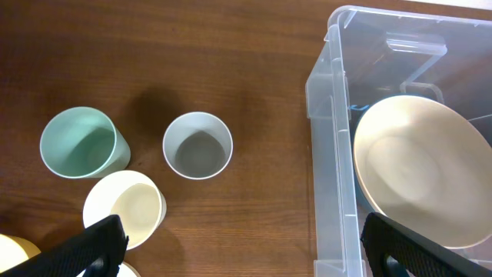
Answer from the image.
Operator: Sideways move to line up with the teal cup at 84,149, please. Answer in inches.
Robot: The TCP must translate sideways to align with the teal cup at 84,149, by 8.4 inches to the left.
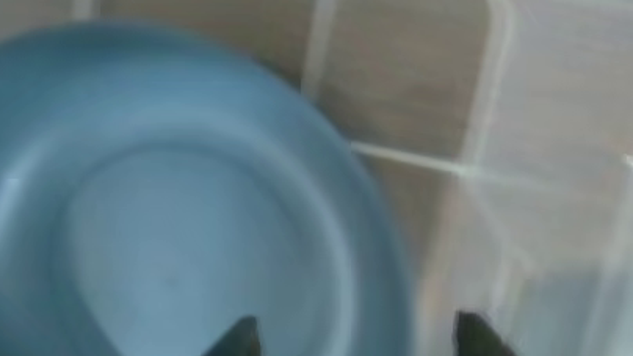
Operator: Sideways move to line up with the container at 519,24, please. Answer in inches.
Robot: The TCP must translate sideways to align with the container at 519,24, by 2.6 inches to the right.
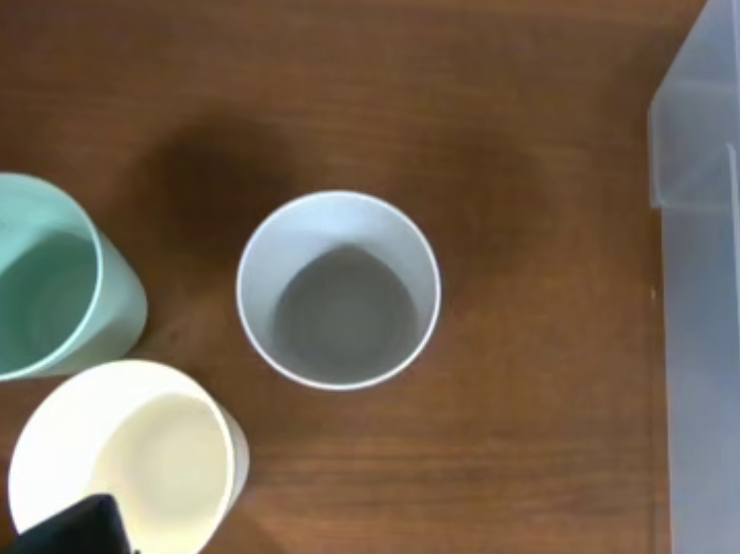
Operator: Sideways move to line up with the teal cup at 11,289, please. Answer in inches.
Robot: The TCP must translate sideways to align with the teal cup at 11,289, by 8.0 inches to the left.
